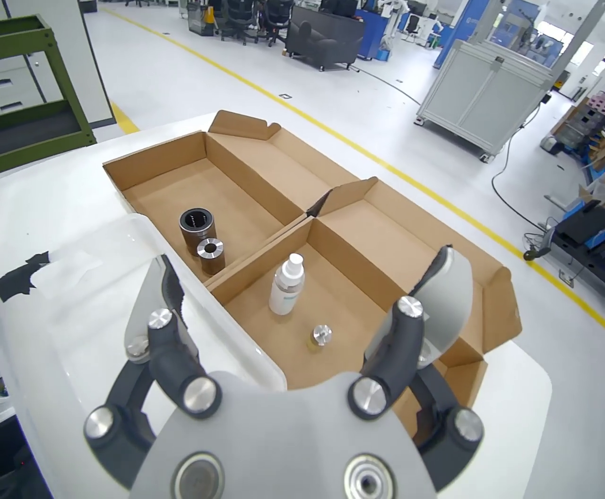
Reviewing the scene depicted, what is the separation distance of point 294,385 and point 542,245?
207.1 cm

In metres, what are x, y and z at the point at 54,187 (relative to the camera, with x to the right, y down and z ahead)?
(-0.480, -0.105, 0.419)

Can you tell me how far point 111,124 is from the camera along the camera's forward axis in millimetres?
1433

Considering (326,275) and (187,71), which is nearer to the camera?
(326,275)

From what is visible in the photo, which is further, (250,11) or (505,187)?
(250,11)

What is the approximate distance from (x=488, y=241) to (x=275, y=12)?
3.990 m

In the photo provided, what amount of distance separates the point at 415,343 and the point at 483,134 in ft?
9.244

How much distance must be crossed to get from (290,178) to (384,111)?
102.08 inches

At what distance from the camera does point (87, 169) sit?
45.8 cm

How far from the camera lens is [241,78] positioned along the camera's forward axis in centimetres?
228.7

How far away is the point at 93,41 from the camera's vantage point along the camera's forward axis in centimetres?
230.1

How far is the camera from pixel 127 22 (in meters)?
2.894

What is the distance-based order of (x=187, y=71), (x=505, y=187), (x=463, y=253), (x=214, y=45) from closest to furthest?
1. (x=463, y=253)
2. (x=505, y=187)
3. (x=187, y=71)
4. (x=214, y=45)

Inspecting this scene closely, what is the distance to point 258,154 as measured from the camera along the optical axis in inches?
20.50

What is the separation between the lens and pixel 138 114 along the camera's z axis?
1.556 meters

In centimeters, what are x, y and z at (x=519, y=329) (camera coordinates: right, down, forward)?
(29.5, 11.7, 27.7)

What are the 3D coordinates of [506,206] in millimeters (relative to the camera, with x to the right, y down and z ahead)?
(1751, -283, 1784)

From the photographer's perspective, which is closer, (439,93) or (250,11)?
(439,93)

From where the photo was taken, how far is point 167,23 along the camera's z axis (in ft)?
10.263

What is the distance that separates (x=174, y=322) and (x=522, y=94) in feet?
9.219

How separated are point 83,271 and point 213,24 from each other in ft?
13.616

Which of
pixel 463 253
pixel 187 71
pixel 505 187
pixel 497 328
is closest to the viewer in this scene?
pixel 497 328

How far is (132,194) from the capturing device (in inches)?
17.14
